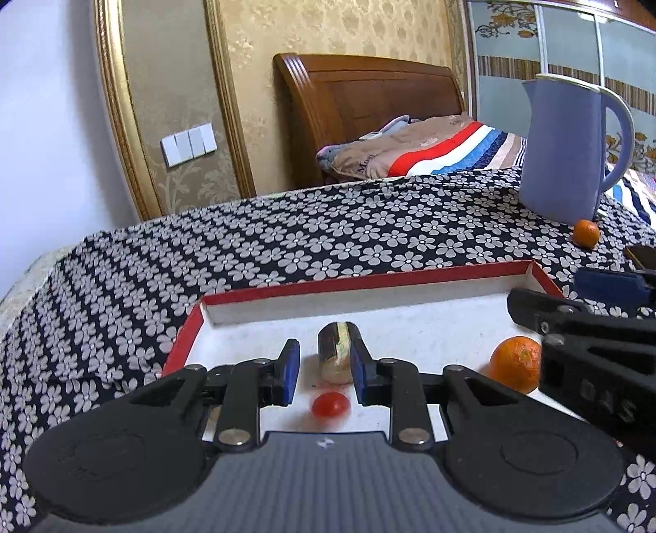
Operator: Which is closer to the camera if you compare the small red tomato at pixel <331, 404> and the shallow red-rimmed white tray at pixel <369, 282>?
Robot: the small red tomato
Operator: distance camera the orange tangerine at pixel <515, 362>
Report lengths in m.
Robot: 0.170 m
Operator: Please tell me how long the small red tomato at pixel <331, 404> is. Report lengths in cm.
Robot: 2.7 cm
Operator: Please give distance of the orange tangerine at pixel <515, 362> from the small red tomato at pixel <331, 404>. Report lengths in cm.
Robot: 12.7 cm
